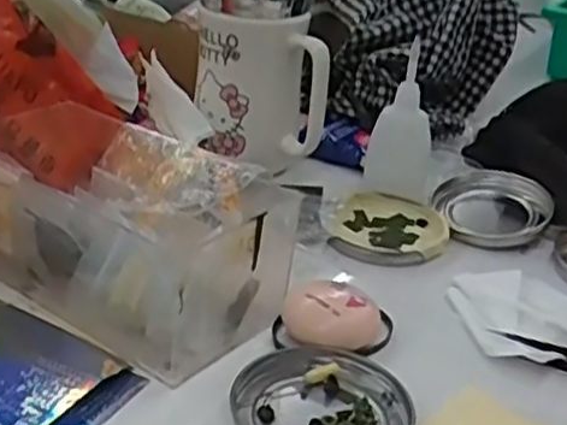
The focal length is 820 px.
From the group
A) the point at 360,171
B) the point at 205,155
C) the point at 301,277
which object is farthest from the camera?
the point at 360,171

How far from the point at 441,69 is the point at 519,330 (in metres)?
0.30

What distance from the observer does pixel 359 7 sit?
691mm

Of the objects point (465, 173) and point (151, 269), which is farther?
point (465, 173)

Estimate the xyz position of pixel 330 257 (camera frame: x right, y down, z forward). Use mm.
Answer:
(28, 27, 493)

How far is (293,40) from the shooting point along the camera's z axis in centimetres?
54.7

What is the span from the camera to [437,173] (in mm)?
595

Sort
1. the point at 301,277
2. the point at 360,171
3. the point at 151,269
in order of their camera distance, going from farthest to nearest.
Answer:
1. the point at 360,171
2. the point at 301,277
3. the point at 151,269

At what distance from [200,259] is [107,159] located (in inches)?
5.10

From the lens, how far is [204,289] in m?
0.38

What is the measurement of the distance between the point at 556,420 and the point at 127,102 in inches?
12.67

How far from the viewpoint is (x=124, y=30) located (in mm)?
675

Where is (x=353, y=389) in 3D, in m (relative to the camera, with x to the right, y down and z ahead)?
(0.033, 0.083, 0.390)

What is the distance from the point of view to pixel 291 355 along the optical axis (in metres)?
0.40

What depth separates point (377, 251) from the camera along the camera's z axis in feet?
1.64

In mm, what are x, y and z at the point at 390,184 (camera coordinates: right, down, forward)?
(78, -20, 598)

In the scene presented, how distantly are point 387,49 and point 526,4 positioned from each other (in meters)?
0.71

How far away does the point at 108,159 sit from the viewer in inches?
18.46

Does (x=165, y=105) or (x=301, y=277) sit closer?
(x=301, y=277)

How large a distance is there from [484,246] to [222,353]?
0.683ft

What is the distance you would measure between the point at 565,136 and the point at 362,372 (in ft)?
1.47

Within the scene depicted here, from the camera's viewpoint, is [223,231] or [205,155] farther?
[205,155]

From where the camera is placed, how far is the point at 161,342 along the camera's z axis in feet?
1.22
